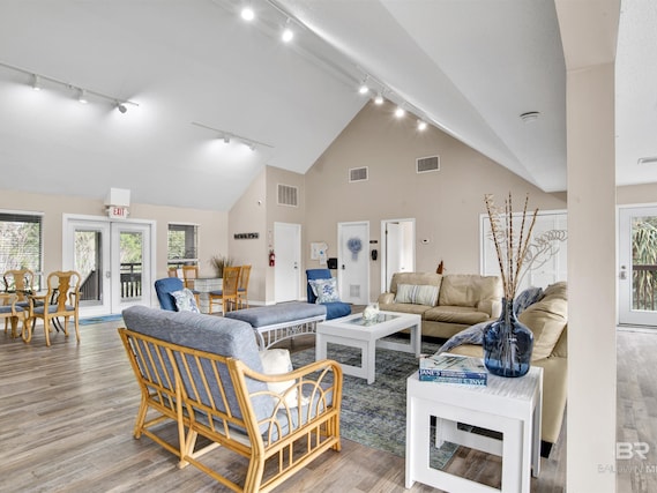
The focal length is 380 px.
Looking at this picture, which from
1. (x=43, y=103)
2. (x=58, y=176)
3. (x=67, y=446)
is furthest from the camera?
(x=58, y=176)

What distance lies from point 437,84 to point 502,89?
45 centimetres

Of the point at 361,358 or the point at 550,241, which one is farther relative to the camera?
the point at 550,241

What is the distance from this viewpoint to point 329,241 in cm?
892

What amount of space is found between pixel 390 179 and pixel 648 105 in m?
5.38

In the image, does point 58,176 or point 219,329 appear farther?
point 58,176

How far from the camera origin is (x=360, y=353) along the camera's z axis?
4298 mm

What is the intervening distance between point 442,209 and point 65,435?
21.8 ft

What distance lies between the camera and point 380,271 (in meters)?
8.13

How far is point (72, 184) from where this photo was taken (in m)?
6.48

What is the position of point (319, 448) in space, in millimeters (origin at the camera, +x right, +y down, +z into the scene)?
(-52, 1124, 2099)

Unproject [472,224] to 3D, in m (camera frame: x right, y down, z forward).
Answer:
(2.70, -0.41, 7.10)

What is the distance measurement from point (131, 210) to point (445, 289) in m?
6.10

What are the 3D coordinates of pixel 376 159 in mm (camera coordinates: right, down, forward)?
(1059, -1891, 8266)

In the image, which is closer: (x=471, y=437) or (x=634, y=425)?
(x=471, y=437)

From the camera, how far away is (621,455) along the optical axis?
7.50ft

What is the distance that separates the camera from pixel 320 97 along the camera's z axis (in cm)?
749

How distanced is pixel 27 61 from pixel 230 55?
99.4 inches

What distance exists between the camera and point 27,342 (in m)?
5.00

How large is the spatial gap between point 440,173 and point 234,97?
161 inches

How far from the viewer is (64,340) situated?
5.20 m

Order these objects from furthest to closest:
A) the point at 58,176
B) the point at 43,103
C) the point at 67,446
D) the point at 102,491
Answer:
the point at 58,176, the point at 43,103, the point at 67,446, the point at 102,491

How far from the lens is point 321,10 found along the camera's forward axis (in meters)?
2.17
